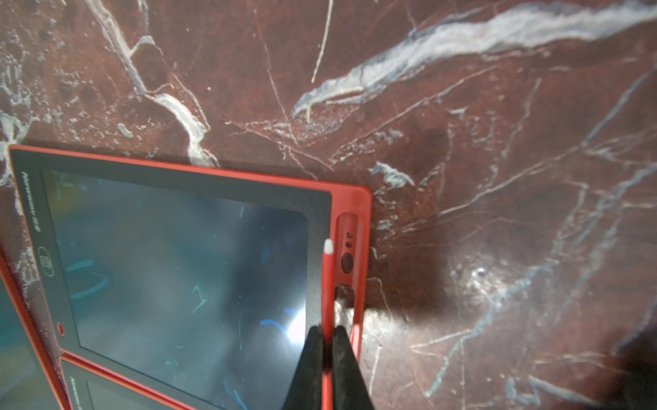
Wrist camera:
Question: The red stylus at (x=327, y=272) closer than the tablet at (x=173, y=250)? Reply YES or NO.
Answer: YES

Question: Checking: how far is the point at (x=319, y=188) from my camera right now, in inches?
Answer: 3.8 in

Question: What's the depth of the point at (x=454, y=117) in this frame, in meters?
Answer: 0.081 m

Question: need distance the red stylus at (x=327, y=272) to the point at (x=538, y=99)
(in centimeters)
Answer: 8.5 cm

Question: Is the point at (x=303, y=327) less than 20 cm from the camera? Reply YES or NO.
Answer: YES

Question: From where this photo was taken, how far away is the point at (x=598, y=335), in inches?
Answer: 3.3 in

